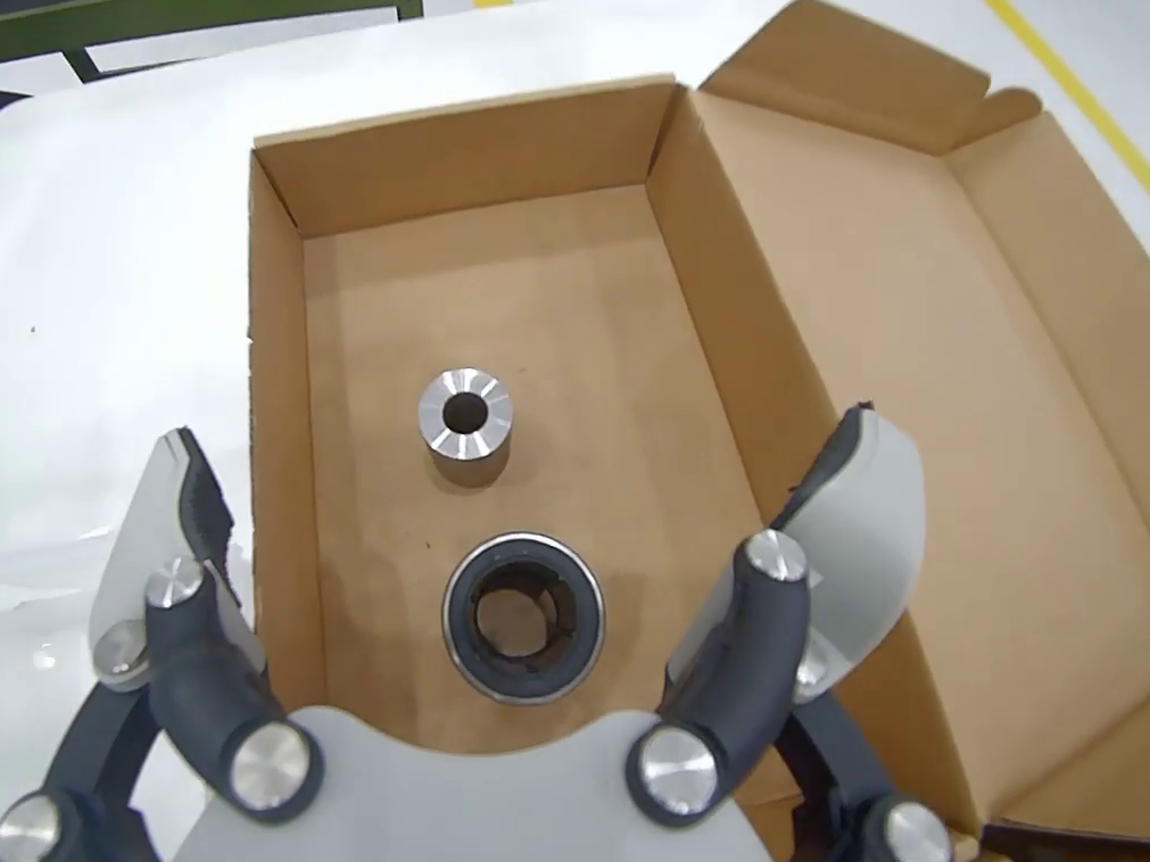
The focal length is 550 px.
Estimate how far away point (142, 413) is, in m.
0.275
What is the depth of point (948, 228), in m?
0.283
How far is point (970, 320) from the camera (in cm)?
24.9
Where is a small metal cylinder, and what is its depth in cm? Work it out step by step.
Position in the image: (464, 414)
Endpoints: (420, 427), (511, 427)
Apparent span = 511 − 420 = 91 px
Real span ≈ 3.5 cm
Distance from the camera = focal length × real span / apparent span = 550 × 3.5 / 91 = 21.2 cm
